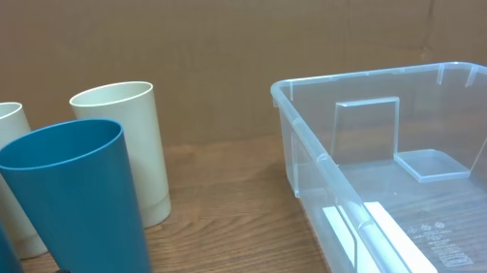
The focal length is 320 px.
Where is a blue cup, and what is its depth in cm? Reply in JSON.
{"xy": [62, 165], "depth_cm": 20.0}
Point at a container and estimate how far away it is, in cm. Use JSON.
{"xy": [412, 138], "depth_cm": 46.7}
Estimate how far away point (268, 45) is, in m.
0.540
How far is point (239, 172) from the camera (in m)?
0.500
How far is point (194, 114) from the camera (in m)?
0.594
